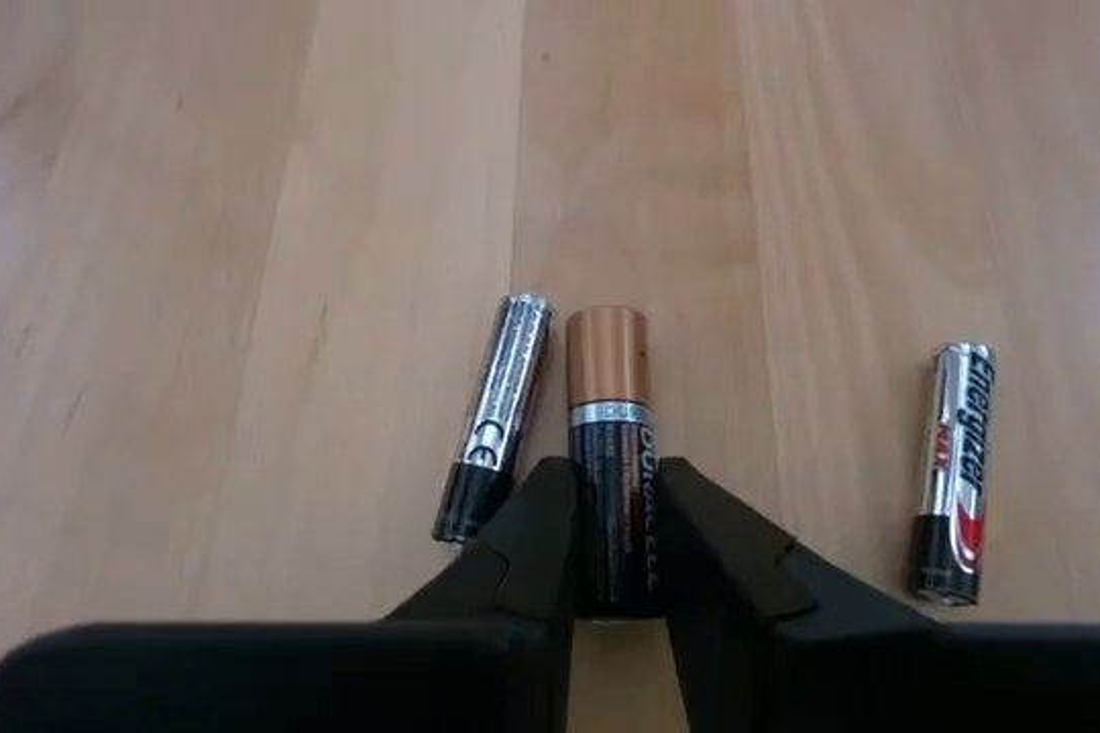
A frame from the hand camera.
Operator: how wide the copper-topped battery seen at <610, 440> is in meters?
Robot: 0.012
Operator: How long is the dark silvery battery seen at <493, 414>, measured along its longest visible side in meters?
Robot: 0.039
Operator: What is the longest measurement of the copper-topped battery seen at <610, 440> in meters?
Robot: 0.045
Operator: What's the range from the camera to the red-and-silver battery seen at <954, 473> in meters?
Robot: 0.097
